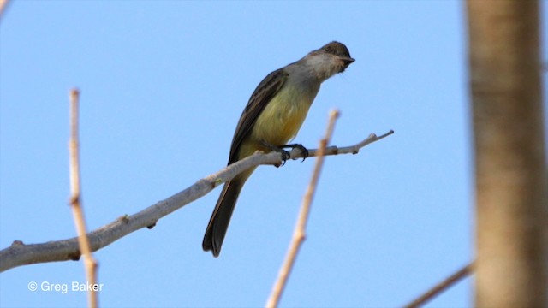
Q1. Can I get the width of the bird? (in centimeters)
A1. about 5.3 cm

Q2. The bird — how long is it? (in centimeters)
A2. about 17.0 cm

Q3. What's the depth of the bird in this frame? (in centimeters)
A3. about 82.8 cm

